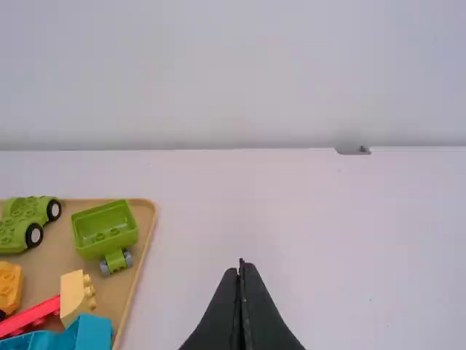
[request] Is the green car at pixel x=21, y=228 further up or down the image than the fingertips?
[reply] up
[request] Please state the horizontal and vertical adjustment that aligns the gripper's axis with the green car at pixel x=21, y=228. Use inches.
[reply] left by 10.1 inches, down by 5.0 inches
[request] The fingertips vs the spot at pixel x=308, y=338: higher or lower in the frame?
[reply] higher
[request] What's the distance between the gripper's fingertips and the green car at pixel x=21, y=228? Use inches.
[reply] 13.7 inches
